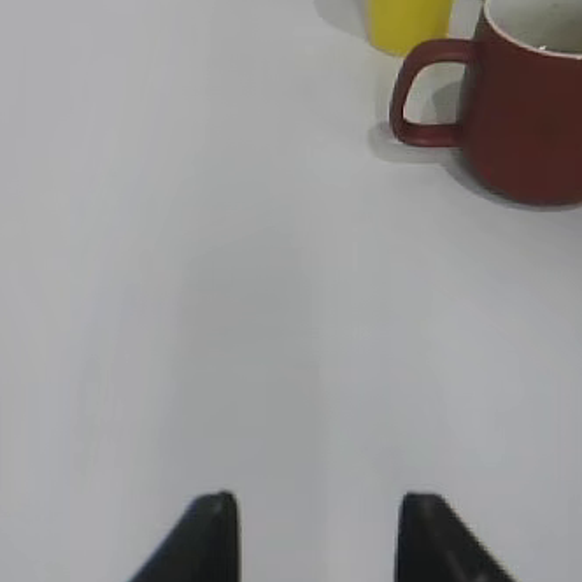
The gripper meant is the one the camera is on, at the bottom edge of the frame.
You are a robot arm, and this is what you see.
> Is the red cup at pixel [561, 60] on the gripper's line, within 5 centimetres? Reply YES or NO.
NO
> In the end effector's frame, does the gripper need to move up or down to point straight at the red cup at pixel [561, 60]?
up
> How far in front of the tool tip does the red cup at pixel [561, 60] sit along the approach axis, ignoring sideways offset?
273 millimetres
